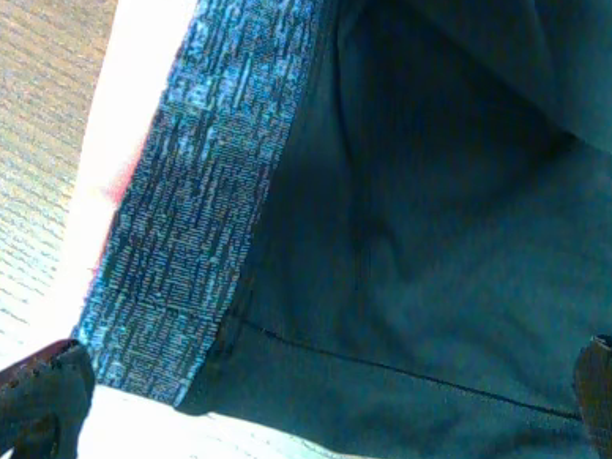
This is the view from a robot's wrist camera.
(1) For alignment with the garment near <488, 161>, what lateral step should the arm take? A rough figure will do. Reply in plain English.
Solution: To be in line with the garment near <488, 161>, the fingertips should slide 6 cm to the right.
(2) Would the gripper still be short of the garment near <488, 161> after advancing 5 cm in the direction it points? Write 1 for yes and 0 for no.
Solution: 1
